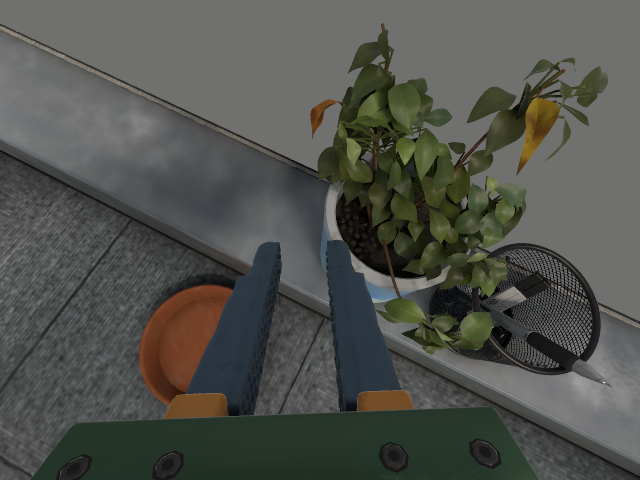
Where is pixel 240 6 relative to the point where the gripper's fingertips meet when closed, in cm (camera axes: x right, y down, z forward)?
(-4.4, -16.3, 3.5)

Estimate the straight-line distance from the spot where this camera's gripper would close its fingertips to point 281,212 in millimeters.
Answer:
167

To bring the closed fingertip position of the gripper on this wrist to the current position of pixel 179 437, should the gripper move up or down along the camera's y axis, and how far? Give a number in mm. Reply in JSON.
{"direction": "down", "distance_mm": 27}

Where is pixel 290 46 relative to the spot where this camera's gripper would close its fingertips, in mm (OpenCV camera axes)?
(-12, -143, 44)

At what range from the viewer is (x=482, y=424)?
0.055 meters

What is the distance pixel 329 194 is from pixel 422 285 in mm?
88

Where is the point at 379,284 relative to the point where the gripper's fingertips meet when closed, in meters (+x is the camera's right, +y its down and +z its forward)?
(0.048, 0.021, 0.033)

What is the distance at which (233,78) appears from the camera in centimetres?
27.0

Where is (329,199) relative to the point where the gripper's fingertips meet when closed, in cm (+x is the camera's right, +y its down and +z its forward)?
(1.6, -3.7, 4.8)

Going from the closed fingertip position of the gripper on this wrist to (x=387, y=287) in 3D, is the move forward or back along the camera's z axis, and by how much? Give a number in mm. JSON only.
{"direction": "forward", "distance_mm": 33}

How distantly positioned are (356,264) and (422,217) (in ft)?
0.246

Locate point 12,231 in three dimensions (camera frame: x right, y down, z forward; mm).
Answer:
(-438, -12, 435)

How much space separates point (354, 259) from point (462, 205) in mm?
91

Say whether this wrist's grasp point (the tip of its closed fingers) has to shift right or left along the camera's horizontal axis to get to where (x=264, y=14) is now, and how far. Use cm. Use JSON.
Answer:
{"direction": "left", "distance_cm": 2.7}

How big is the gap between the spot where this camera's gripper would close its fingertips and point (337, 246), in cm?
2.3

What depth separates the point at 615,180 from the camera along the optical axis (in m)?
0.189

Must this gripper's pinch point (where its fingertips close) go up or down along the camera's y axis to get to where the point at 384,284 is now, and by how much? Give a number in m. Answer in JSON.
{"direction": "down", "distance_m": 0.021}

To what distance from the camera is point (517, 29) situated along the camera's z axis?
0.474 ft

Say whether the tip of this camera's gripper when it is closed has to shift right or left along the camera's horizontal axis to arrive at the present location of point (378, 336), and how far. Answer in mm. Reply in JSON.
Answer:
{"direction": "right", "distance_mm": 27}

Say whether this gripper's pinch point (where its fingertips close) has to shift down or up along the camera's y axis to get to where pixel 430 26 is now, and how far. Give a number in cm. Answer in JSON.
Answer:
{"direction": "up", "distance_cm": 12.0}
